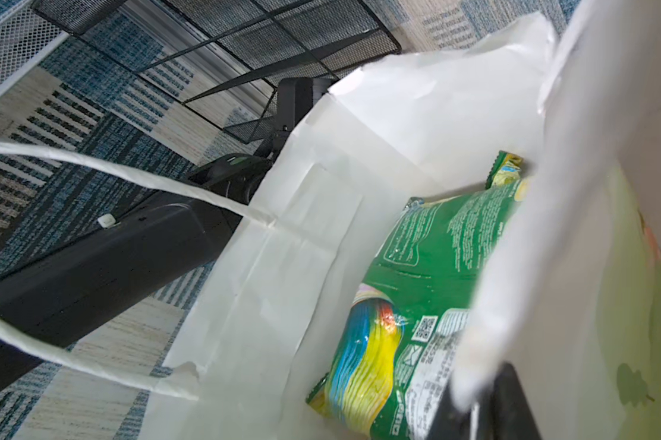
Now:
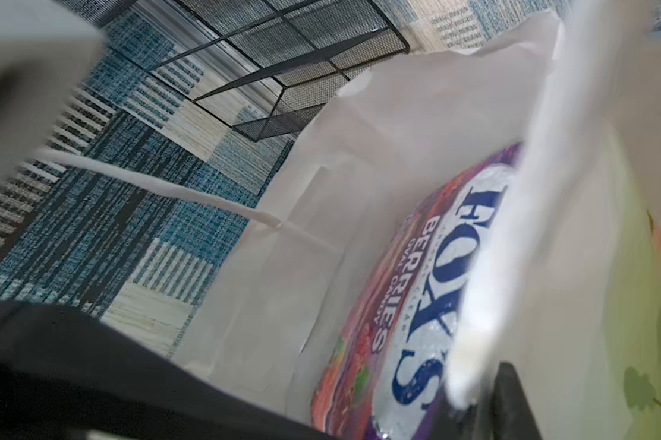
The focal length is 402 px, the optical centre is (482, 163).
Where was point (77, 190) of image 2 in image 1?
[64, 194]
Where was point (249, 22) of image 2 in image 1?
[239, 23]
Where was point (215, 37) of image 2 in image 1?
[204, 39]
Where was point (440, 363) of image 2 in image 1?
moved
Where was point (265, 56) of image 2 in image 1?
[256, 57]
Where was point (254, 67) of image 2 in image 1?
[245, 69]
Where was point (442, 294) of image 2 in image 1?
moved
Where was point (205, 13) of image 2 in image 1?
[195, 15]
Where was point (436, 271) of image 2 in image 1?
moved
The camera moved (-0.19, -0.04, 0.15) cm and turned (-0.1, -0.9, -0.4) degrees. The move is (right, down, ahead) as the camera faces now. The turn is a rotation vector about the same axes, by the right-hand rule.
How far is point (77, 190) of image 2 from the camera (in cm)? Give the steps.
Same point in image 1: (64, 194)
Lens distortion: small
With the camera's turn undone = (64, 194) rotated by (0.1, 0.9, 0.4) degrees = (77, 190)
Shift in x = 77 - 77 = 0 px, too small to triangulate
Depth ≈ 58.9 cm
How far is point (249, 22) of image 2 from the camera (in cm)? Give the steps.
Same point in image 1: (239, 23)
Lens distortion: small, but non-square pixels can throw off triangulation
Depth ≈ 66.1 cm
